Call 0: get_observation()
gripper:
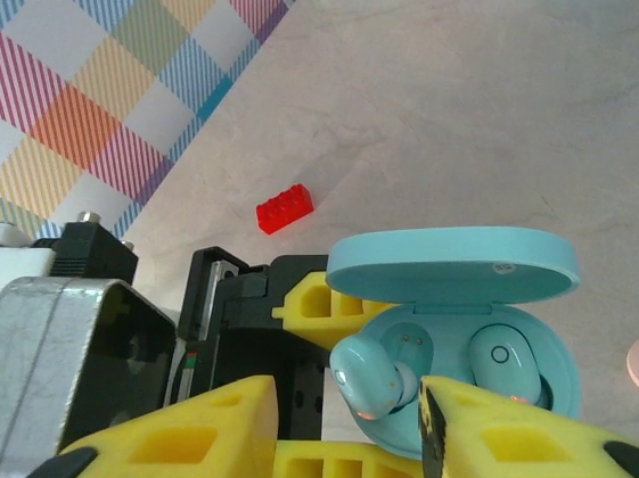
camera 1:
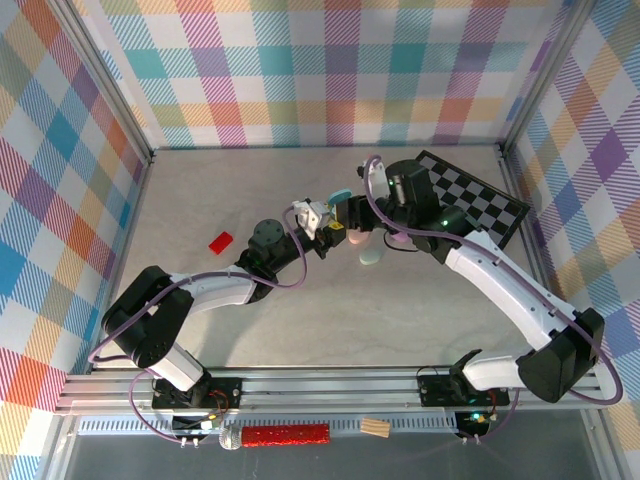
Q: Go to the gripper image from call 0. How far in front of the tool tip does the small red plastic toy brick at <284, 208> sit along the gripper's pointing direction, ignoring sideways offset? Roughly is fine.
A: 40 centimeters
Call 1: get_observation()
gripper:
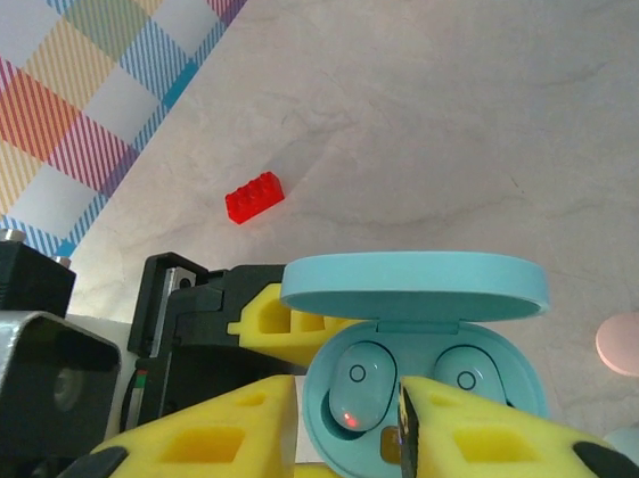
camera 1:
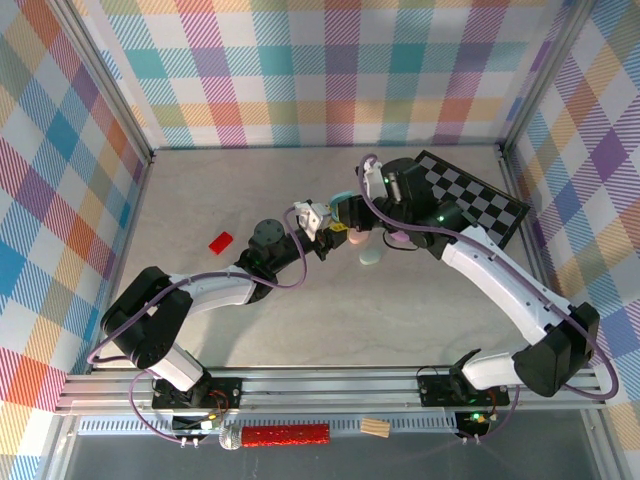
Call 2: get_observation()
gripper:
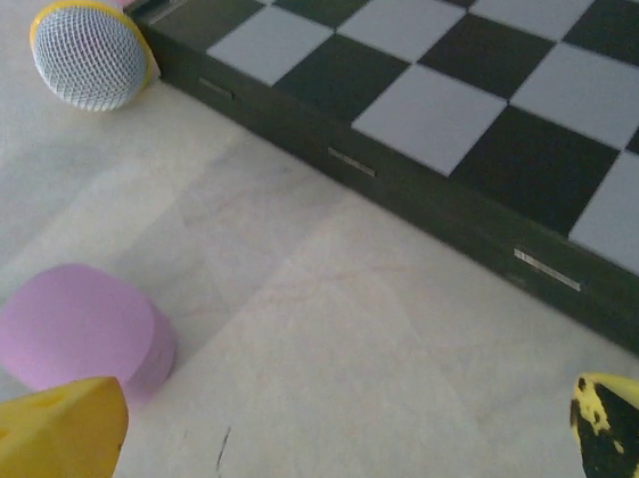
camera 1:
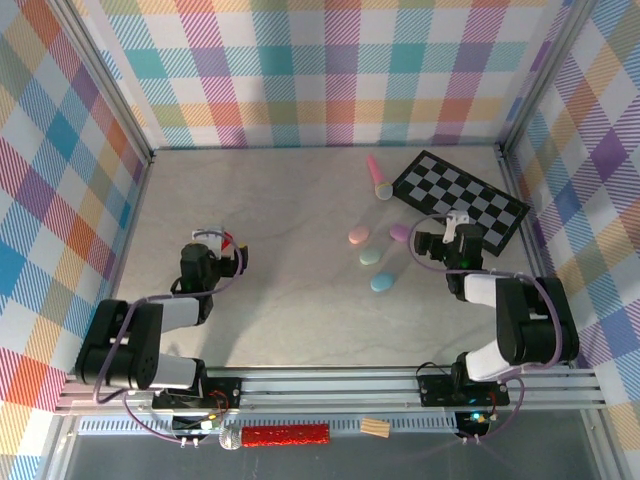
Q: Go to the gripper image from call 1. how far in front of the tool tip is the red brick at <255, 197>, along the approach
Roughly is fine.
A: 39 centimeters
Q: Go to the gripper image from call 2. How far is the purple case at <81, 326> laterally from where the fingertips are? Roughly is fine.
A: Left 9 centimeters
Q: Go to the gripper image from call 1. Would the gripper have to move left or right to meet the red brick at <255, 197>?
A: Left
